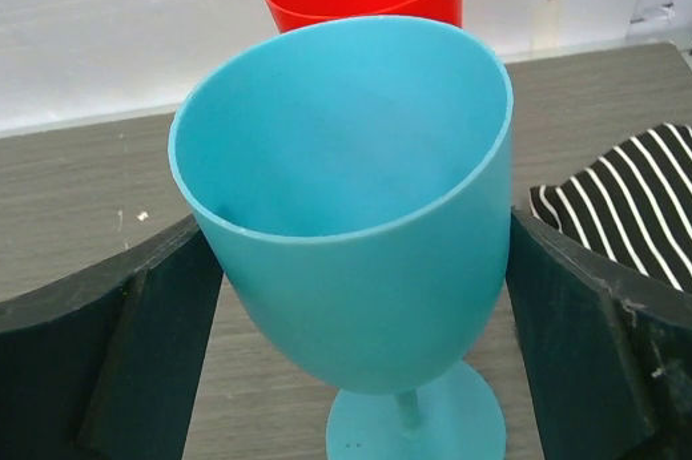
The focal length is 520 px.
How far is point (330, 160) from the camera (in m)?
0.152
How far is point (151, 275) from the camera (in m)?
0.098
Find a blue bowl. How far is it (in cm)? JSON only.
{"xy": [341, 154], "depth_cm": 15.2}
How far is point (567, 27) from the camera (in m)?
0.411
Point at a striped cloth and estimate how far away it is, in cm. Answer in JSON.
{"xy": [668, 205], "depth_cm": 25.4}
